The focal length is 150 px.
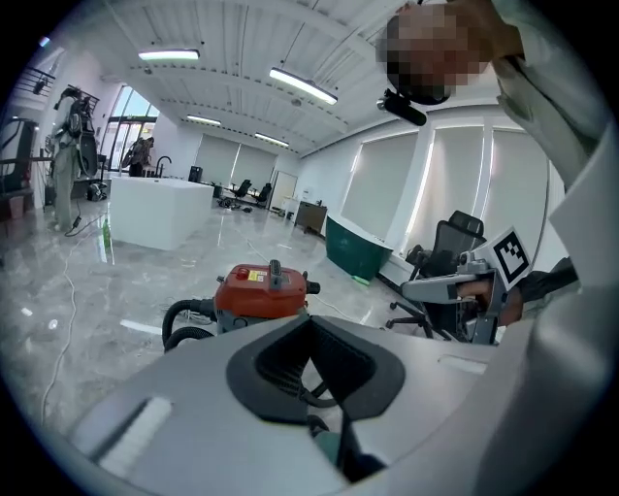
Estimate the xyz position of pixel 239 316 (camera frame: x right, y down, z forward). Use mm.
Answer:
(-200, 197, 371)

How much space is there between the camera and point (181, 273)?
2.853 ft

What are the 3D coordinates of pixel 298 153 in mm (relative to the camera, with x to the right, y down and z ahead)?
(-468, -3943, 5460)

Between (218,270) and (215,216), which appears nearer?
(218,270)

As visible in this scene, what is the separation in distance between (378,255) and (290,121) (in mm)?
4479

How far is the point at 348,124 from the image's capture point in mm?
2878

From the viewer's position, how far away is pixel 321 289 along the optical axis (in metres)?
1.335

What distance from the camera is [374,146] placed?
8.593ft

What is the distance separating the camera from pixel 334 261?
7.154ft

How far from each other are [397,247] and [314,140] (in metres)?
4.562

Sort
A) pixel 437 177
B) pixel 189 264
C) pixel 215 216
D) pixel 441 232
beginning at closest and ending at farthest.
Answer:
pixel 189 264
pixel 441 232
pixel 437 177
pixel 215 216

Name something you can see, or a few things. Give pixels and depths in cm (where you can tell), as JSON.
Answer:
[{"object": "green tub", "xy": [358, 254], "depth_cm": 180.8}, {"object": "red vacuum cleaner", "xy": [260, 289], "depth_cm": 39.2}, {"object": "office chair", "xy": [451, 246]}]

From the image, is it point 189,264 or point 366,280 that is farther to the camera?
point 366,280

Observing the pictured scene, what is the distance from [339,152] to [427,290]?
453.7 cm

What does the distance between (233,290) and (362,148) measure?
12.649 ft

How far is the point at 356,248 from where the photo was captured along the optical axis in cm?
180.6

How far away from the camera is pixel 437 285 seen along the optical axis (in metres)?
0.144

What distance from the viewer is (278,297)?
1.299 feet
